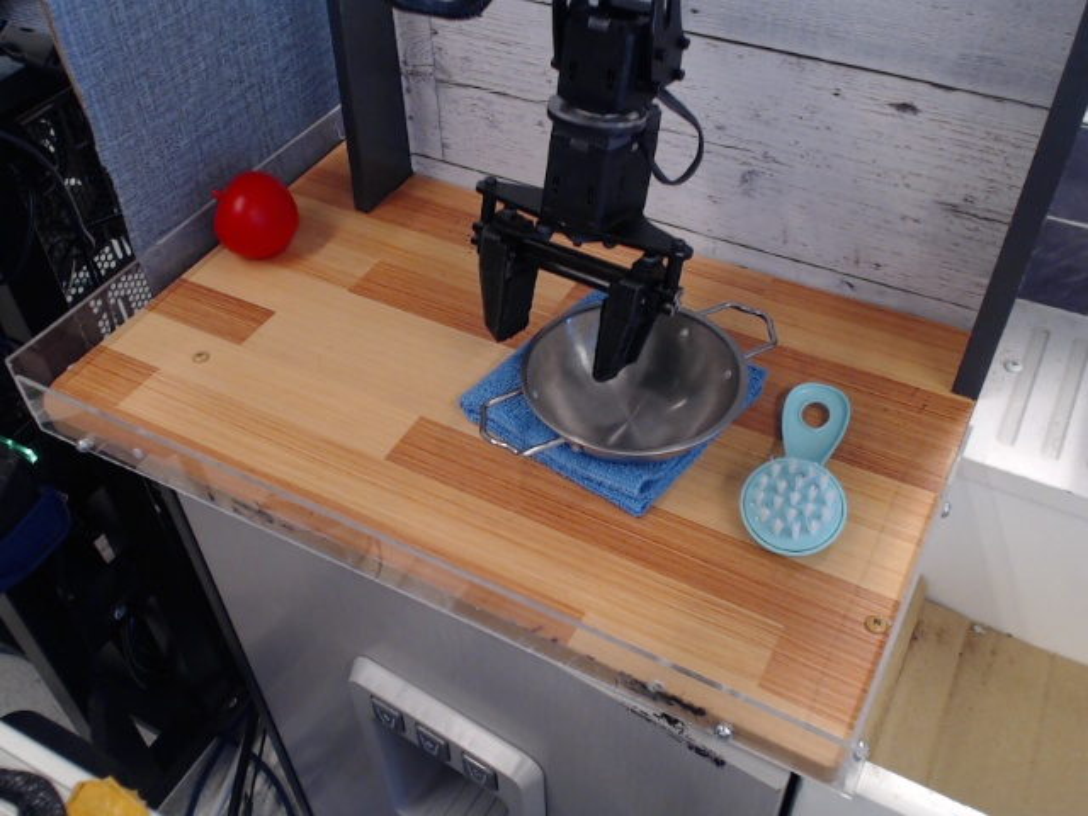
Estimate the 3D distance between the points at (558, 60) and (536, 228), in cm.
7.8
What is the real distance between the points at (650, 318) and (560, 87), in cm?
10.5
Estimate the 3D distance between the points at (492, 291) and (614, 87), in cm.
10.8
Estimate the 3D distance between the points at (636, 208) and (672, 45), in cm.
7.2
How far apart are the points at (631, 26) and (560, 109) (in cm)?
4.1
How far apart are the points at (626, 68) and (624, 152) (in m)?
0.036
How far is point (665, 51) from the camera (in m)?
0.396
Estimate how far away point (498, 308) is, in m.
0.460
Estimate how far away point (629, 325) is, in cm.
42.6
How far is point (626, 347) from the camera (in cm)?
43.4
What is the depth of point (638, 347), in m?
0.457
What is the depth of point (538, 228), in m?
0.462
